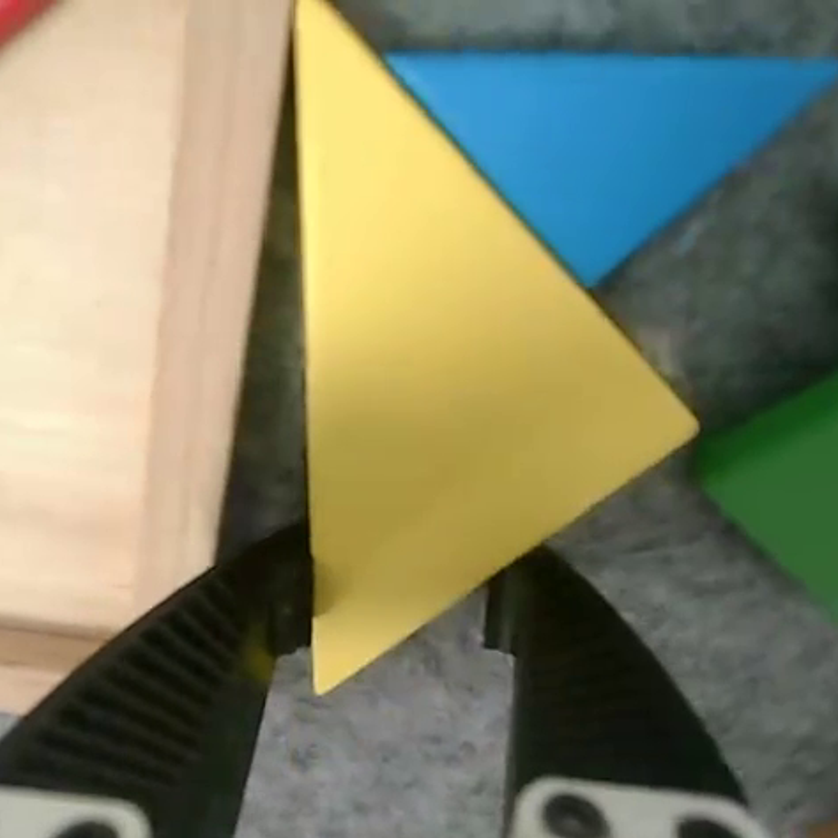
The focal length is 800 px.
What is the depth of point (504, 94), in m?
0.085
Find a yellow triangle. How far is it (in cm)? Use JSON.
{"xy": [439, 372], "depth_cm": 9.9}
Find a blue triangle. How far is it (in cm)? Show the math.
Pixel: (616, 124)
Endpoints: (606, 273), (612, 54)
Apparent size = √((612 - 606)² + (273 - 54)²) = 219 px
Real size ≈ 2.4 cm
Depth = focal length · real size / apparent size = 800 · 2.4 / 219 = 8.8 cm
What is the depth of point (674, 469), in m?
0.112
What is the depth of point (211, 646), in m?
0.096
